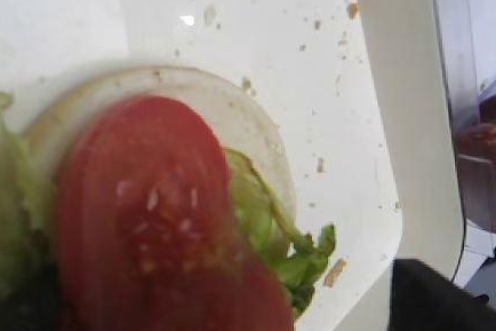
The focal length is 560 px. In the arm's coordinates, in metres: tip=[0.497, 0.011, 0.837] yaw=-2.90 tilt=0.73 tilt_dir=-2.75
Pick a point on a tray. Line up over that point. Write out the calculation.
Tray: pixel (68, 2)
Spot straight below the gripper: (193, 277)
Gap right in the picture ~ -0.010 m
Gap up in the picture ~ 0.062 m
Picture right, in the arm's axes = (cos(yaw), sin(yaw)) = (cos(-2.90), sin(-2.90)) = (-0.971, -0.239)
Picture up, in the arm's axes = (-sin(yaw), cos(yaw)) = (0.239, -0.971)
Move = gap right * picture right + gap up * picture up = -0.010 * (-0.971, -0.239) + 0.062 * (0.239, -0.971) = (0.025, -0.058) m
New position = tip + move = (0.497, 0.011) + (0.025, -0.058) = (0.522, -0.047) m
Distance to move = sqrt(0.025**2 + (-0.058)**2) = 0.063 m
Lined up before moving (within 0.02 m)? 0.063 >= 0.02, so no
